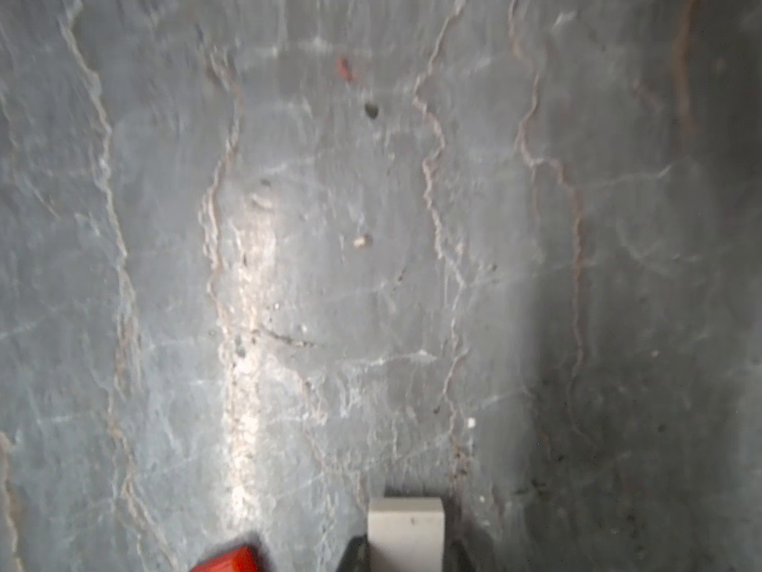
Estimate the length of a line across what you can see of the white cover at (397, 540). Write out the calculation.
Physical size ~ 1.8 cm
Edge pixels: (367, 540), (446, 542)
Apparent size = sqrt((446 - 367)**2 + (542 - 540)**2) = 79 px
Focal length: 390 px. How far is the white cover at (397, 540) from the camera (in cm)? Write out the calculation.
Depth = focal length * physical size / apparent size = 390 * 1.8 / 79 = 8.9 cm
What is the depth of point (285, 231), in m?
0.10
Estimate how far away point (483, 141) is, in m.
0.10
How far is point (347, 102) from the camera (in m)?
0.10
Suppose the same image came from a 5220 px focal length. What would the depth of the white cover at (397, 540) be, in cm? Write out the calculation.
Depth = focal length * physical size / apparent size = 5220 * 1.8 / 79 = 118.9 cm
